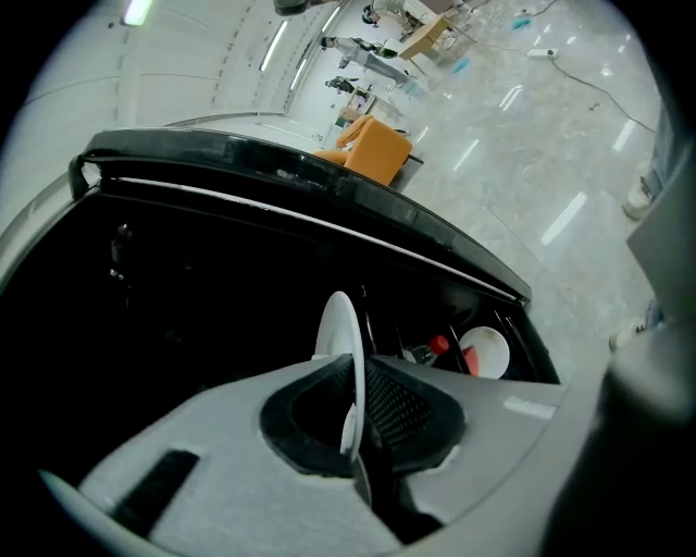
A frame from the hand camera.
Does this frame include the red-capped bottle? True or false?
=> true
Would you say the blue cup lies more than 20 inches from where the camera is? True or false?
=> I don't see a blue cup.
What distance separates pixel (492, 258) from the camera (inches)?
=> I'd estimate 9.5 inches.
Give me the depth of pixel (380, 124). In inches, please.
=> Around 34.7 inches.
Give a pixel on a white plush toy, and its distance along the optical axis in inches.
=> I can't find the white plush toy in this picture.
